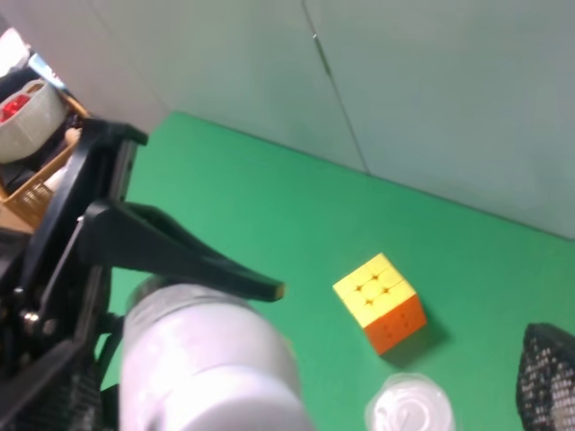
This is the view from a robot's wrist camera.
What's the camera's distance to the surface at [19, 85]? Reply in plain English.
Roughly 126.3 cm.
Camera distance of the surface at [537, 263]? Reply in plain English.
49.0 cm from the camera.
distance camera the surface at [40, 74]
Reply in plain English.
I'd say 118.7 cm.
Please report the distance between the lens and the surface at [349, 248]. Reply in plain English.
I'd say 55.9 cm.
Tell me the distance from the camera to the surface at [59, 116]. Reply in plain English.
116.8 cm.
